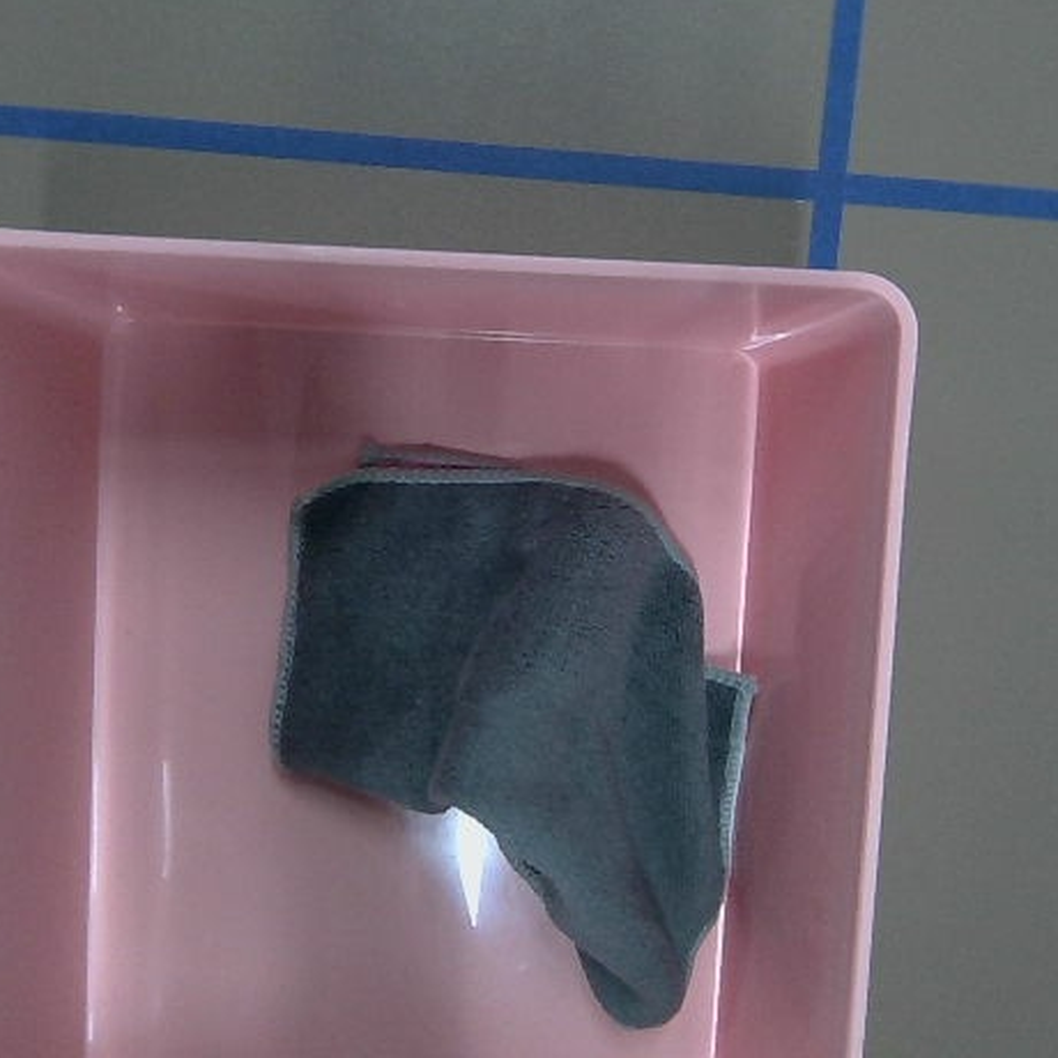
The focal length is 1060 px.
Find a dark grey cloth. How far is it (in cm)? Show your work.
Location: (495, 622)
Edge pixels: (296, 508), (728, 838)
Span in pixels = √((728 - 296)² + (838 - 508)²) = 544 px
Real span ≈ 19.0 cm
Distance from the camera = focal length · real span / span in pixels = 1060 · 19.0 / 544 = 37.0 cm
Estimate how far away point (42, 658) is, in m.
0.330
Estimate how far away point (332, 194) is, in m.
0.362
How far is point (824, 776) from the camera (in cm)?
30.4
